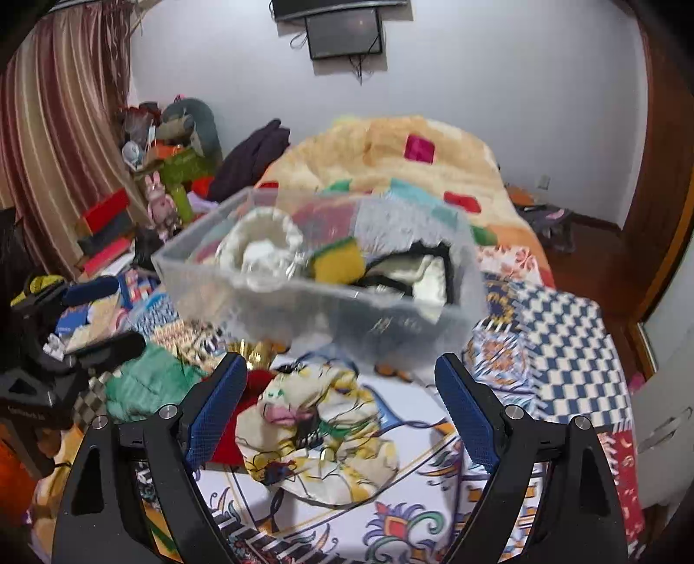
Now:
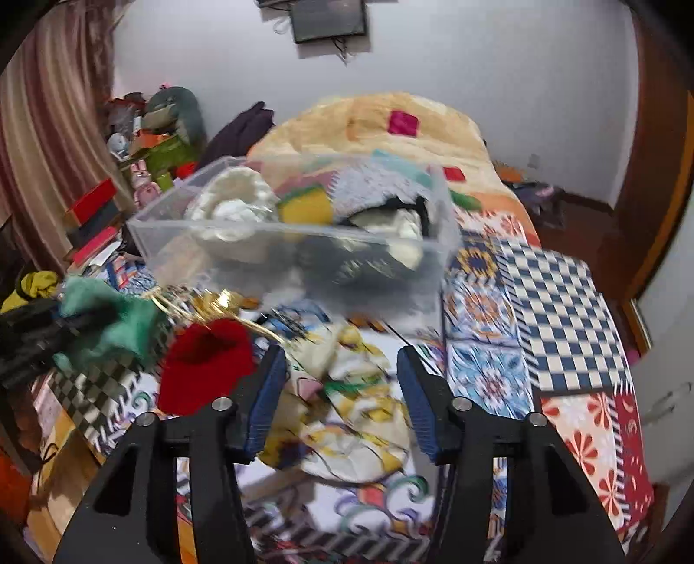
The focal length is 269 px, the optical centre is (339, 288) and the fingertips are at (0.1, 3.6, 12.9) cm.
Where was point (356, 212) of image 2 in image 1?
[382, 258]
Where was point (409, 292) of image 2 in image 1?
[435, 348]
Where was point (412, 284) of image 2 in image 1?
[438, 342]
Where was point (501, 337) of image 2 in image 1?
[514, 384]
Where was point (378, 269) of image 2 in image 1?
[407, 327]
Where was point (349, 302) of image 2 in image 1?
[378, 352]
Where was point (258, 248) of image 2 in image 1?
[288, 296]
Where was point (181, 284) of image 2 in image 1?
[206, 320]
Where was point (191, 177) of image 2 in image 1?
[211, 204]
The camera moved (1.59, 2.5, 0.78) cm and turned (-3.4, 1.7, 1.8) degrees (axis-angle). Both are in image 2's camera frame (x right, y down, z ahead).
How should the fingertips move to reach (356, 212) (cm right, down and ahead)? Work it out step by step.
Same point in image 1: (382, 258)
Lens distortion: small
Without the rotation = (382, 258) rotated by (3.4, -1.7, -1.8) degrees = (373, 241)
Shift in y = 241 - 212 = 29 px
Pixels from centre = 241 - 288 = -47 px
Depth = (focal length · move down - pixels from centre · move ahead) / shift = (269 · 2.5 - (-47) · 0.78) / 29 = (672.5 - (-36.66)) / 29 = 709.16 / 29 = 24.5 cm
Right of the camera = (x - centre x) · depth / focal length = (356 - 339) · 24.5 / 269 = 1.5 cm
Down from the camera = (y - centre y) · depth / focal length = (212 - 288) · 24.5 / 269 = -6.9 cm
Offset = (right, down, depth) - fingertips = (1.5, -6.9, 24.5) - (0.1, 3.6, 12.9) = (1.4, -10.5, 11.6) cm
Between the fingers? no
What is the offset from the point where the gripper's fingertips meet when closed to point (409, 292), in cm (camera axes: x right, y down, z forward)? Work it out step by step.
Same point in image 1: (435, 348)
Lens distortion: too large to triangulate
Depth ≈ 15.9 cm
Right of the camera = (x - centre x) · depth / focal length = (409 - 339) · 15.9 / 269 = 4.1 cm
Down from the camera = (y - centre y) · depth / focal length = (292 - 288) · 15.9 / 269 = 0.2 cm
Offset = (right, down, depth) - fingertips = (4.1, 0.2, 15.9) - (0.1, 3.6, 12.9) = (4.0, -3.4, 3.0) cm
Between the fingers? no
